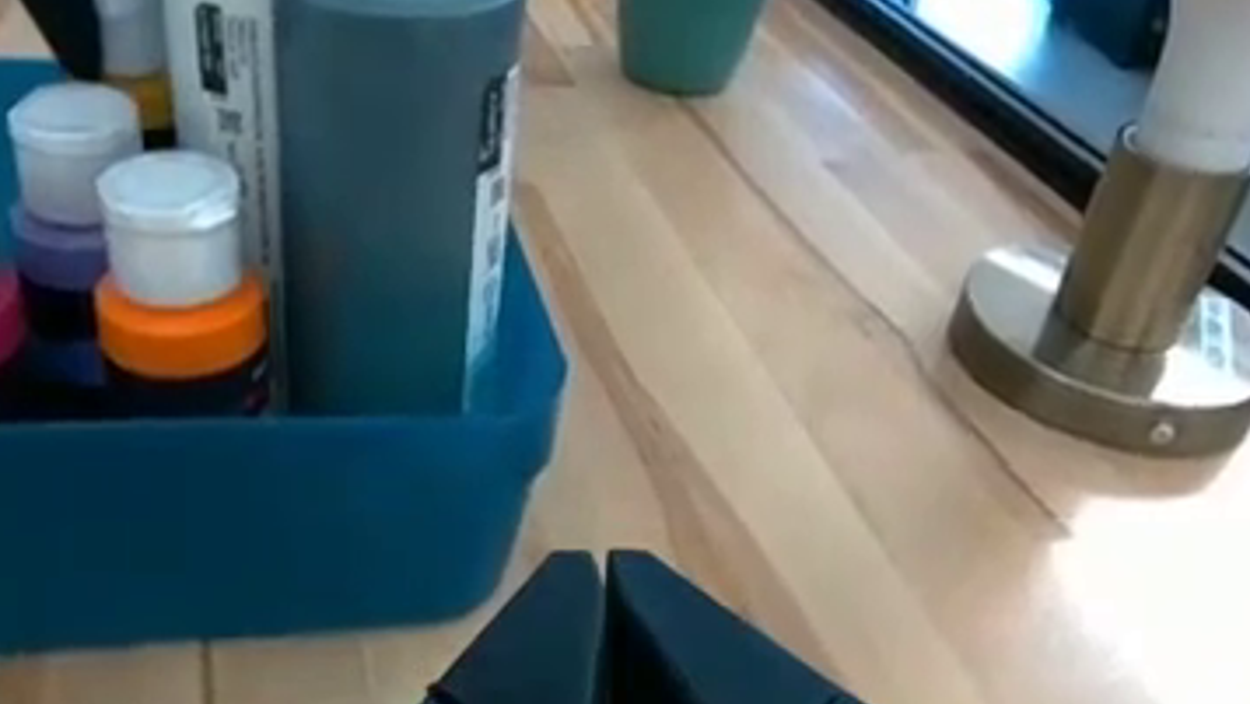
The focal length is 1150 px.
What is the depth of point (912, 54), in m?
0.61
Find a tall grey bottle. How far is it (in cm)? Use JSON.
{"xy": [400, 1], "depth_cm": 20.3}
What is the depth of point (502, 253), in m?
0.25
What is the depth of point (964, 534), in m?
0.31
